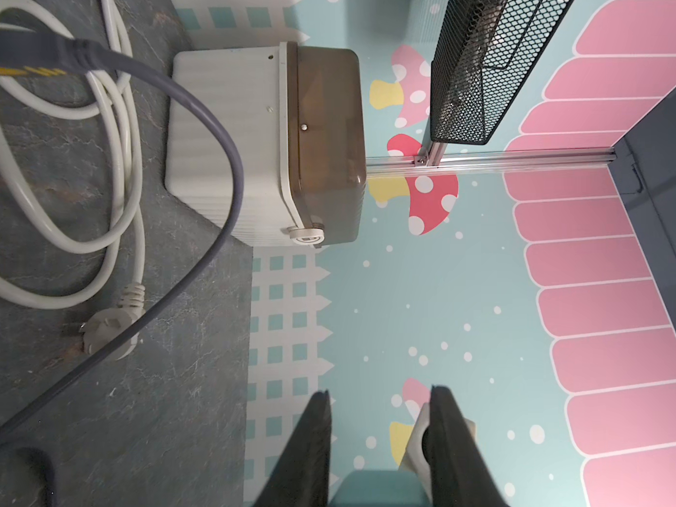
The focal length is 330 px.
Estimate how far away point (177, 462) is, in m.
0.340
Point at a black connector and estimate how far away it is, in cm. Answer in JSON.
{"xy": [0, 56], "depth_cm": 9.0}
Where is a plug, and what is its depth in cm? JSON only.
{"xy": [107, 324], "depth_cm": 22.1}
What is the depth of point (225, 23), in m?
0.471
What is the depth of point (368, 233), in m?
0.765
